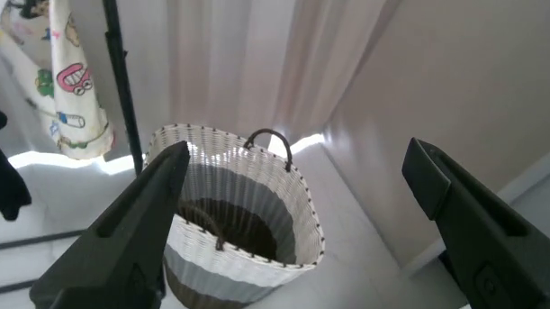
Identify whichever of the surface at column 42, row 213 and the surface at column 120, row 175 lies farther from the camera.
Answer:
the surface at column 120, row 175
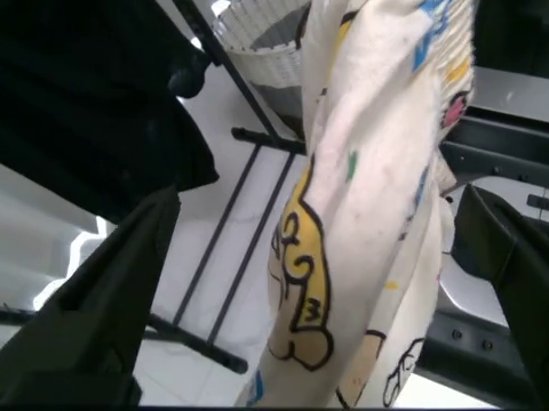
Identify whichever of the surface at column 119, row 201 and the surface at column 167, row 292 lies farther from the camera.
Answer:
the surface at column 167, row 292
